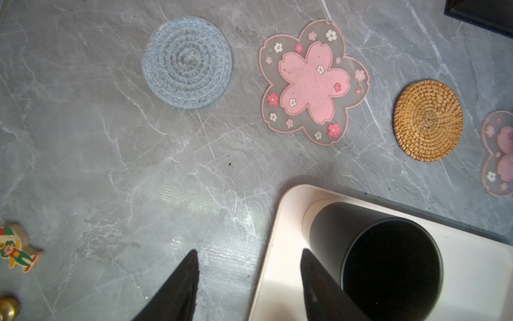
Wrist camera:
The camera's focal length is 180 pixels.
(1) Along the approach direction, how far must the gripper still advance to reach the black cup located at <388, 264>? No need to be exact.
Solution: 6 centimetres
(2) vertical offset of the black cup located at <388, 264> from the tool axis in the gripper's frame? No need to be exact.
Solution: Down by 9 centimetres
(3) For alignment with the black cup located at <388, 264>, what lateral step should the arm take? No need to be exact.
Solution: Right by 15 centimetres
